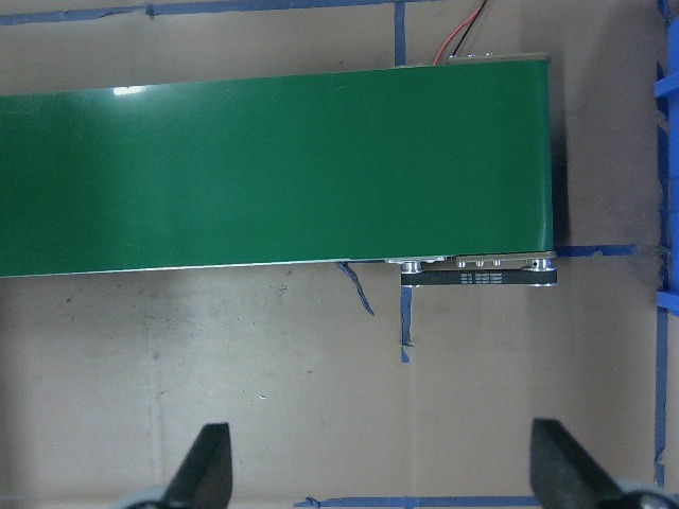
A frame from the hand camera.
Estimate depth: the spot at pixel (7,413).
49.1 centimetres, roughly.

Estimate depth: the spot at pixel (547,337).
46.1 centimetres, roughly.

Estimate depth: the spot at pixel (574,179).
45.2 centimetres, roughly.

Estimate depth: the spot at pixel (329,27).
45.6 centimetres, roughly.

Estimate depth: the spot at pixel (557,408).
46.4 centimetres, roughly.

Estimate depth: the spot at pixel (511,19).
44.7 centimetres, roughly.

